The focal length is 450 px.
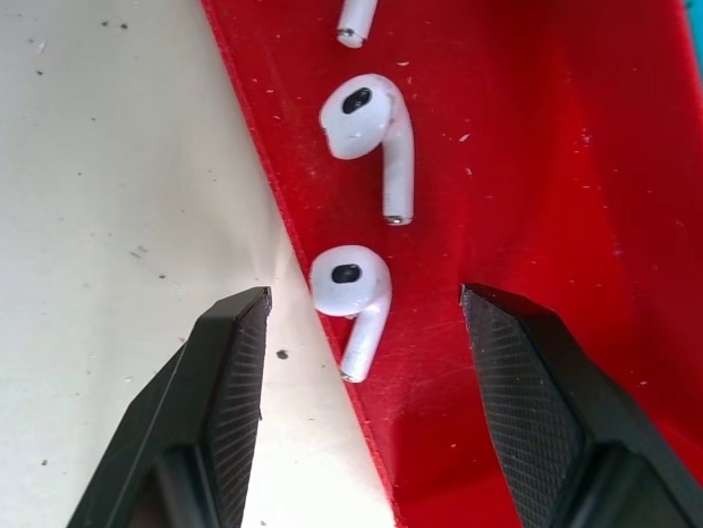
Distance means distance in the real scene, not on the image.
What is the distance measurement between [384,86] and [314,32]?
25 millimetres

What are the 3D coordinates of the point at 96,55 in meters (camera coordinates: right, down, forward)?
(-0.061, -0.050, 0.105)

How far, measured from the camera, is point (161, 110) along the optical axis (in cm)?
10.7

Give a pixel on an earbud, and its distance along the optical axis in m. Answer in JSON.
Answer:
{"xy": [352, 288], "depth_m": 0.096}

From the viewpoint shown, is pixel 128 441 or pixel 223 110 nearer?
pixel 128 441

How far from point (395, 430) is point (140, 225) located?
0.085 metres

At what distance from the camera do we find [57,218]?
0.364 ft

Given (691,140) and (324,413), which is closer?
(691,140)

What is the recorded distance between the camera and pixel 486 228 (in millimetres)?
111

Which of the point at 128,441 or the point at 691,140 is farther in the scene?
the point at 691,140

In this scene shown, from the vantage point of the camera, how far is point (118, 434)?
6.3 centimetres

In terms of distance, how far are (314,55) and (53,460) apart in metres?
0.128

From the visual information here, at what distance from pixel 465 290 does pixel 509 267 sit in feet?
0.072

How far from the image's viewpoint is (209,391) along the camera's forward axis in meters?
0.063

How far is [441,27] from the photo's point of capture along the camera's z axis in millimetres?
104

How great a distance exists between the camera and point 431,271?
11.1cm

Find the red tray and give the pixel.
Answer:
(530, 161)

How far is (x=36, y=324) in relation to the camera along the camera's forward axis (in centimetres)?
11.5

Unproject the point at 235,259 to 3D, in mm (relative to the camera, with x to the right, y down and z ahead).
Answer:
(-30, -1, 113)
